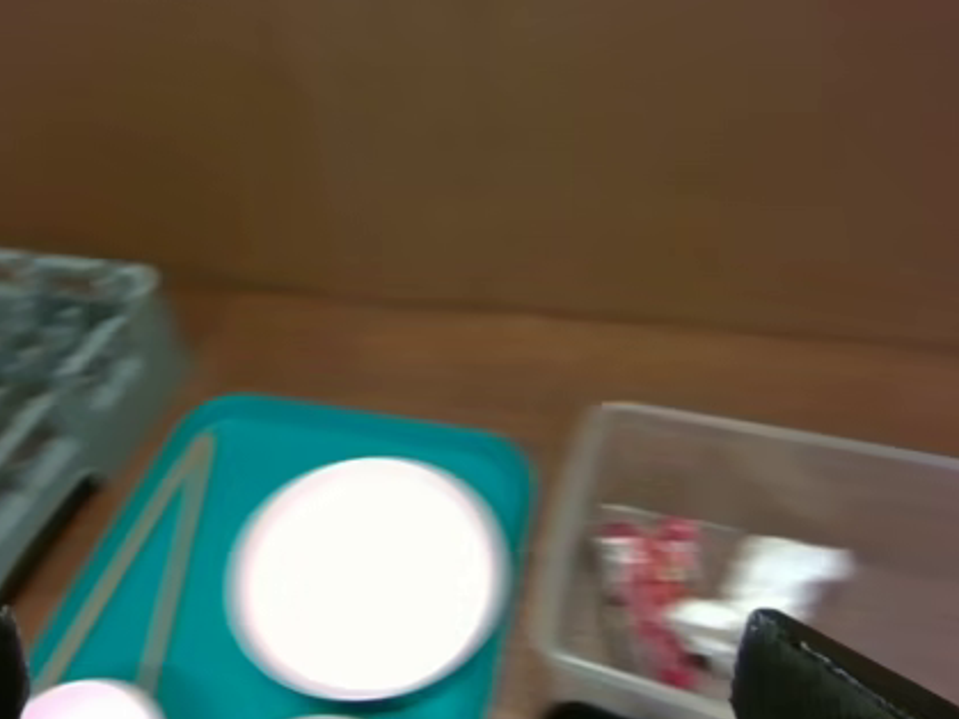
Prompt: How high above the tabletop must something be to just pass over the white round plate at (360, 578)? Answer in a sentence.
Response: It reaches 0.021 meters.

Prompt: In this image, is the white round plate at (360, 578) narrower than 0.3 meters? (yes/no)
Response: yes

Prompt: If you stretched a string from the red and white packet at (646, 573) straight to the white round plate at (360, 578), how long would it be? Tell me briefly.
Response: Around 0.191 meters, point to point.

